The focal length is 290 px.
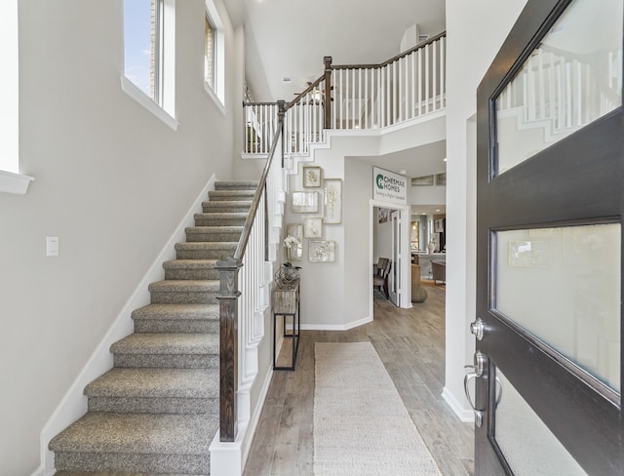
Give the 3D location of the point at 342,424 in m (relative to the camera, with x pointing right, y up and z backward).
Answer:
(0.23, -1.39, -2.17)

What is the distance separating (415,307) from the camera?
589 centimetres

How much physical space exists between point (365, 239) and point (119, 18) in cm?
395

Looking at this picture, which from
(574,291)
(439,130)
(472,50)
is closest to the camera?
(574,291)

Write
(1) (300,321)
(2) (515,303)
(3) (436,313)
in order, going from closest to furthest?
(2) (515,303) < (1) (300,321) < (3) (436,313)

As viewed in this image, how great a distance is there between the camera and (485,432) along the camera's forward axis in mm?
1104

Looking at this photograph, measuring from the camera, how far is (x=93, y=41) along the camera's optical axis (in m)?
2.02

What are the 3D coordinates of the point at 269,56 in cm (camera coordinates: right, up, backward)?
(-90, 387, -621)

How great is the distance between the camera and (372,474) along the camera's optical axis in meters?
1.74

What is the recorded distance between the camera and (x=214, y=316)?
2.34 metres

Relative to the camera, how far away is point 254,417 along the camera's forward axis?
212 cm

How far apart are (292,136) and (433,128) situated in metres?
2.13

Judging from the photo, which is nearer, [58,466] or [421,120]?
[58,466]

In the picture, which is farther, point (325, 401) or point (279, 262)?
point (279, 262)

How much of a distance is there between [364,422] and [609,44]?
2413 mm

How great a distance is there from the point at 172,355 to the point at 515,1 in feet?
9.97

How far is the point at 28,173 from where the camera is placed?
1552 millimetres

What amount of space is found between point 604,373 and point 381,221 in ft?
23.6

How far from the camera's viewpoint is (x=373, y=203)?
498 cm

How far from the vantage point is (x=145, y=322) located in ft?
7.89

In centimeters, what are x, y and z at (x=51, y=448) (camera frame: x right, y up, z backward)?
(-145, -116, -162)

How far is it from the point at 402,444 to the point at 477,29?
2.85m

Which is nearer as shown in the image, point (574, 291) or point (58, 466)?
point (574, 291)
